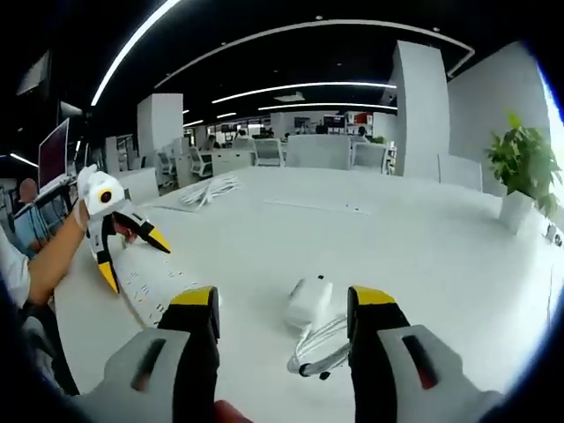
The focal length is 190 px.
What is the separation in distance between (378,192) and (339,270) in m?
0.432

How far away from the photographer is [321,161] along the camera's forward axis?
1173 millimetres

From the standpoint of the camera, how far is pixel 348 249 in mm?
283

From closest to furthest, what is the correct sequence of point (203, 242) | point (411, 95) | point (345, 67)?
point (203, 242), point (411, 95), point (345, 67)

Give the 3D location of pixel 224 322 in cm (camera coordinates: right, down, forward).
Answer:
(-6.1, 11.3, 16.6)

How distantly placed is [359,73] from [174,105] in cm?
432.0

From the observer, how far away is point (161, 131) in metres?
3.416

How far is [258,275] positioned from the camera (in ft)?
0.780

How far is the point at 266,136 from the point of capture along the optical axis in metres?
4.471

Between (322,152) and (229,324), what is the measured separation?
1168 millimetres

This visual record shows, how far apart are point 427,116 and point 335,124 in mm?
2568

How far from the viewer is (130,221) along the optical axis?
9.61 inches

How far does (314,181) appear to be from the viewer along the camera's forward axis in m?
0.707

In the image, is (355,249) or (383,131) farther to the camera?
(383,131)

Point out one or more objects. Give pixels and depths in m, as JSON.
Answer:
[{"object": "charger", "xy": [307, 300], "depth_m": 0.154}]

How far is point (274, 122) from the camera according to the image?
4494 mm

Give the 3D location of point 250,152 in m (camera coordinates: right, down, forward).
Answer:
(-0.440, -0.835, 2.443)

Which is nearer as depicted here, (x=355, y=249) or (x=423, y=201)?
(x=355, y=249)
